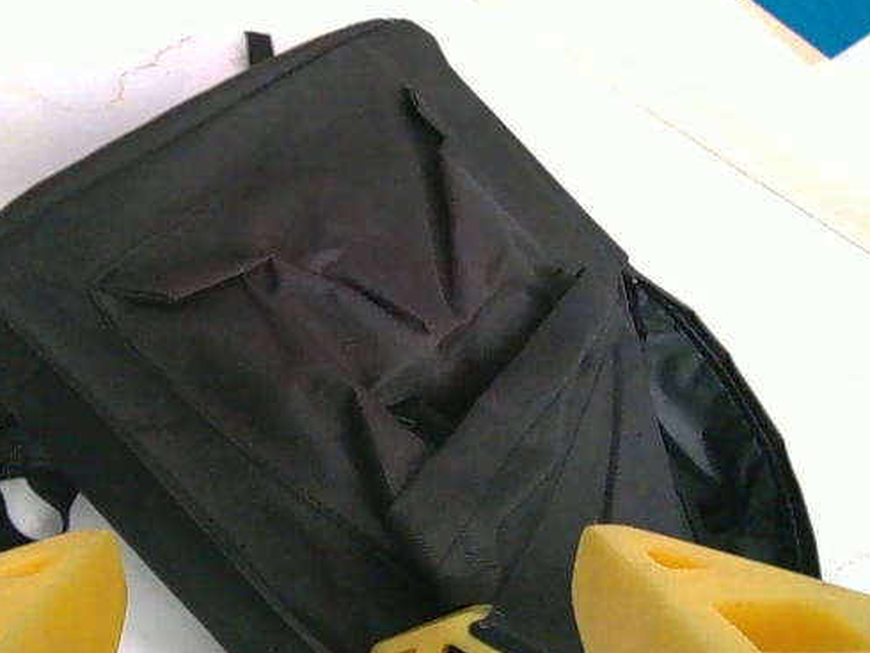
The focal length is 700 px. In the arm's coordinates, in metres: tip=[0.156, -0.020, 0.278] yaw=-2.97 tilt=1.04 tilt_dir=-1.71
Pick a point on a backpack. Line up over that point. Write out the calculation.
Backpack: at (347, 366)
Going straight down, the gripper lands at: (70, 636)
Error right in the picture ~ 0.073 m
Error up in the picture ~ 0.095 m
Picture right, in the arm's axes = (cos(yaw), sin(yaw)) = (cos(-2.97), sin(-2.97)) = (-0.985, -0.171)
Picture up, in the arm's axes = (-sin(yaw), cos(yaw)) = (0.171, -0.985)
Move = error right * picture right + error up * picture up = 0.073 * (-0.985, -0.171) + 0.095 * (0.171, -0.985) = (-0.056, -0.106) m
Goal = tip + move = (0.156, -0.020) + (-0.056, -0.106) = (0.100, -0.126) m
Length of the move = sqrt((-0.056)**2 + (-0.106)**2) = 0.120 m
Lined up before the move (within 0.02 m)? 0.120 >= 0.02, so no
